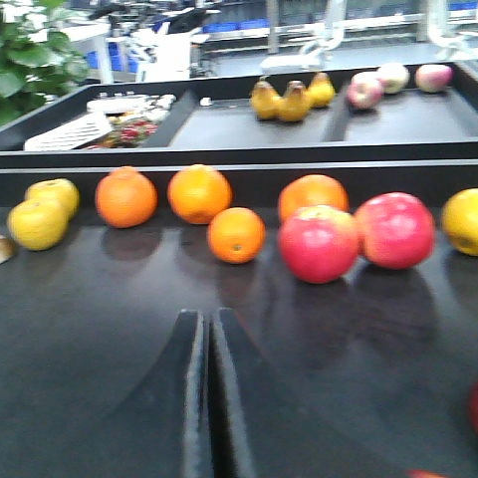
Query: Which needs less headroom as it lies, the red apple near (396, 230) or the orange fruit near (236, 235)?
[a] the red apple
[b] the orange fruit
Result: b
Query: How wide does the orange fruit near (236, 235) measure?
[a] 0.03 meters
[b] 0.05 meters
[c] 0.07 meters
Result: c
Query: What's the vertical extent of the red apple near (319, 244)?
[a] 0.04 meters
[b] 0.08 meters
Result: b
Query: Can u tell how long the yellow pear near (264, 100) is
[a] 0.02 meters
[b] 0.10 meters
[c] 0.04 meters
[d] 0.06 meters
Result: b
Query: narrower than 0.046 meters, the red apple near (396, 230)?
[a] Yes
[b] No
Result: b
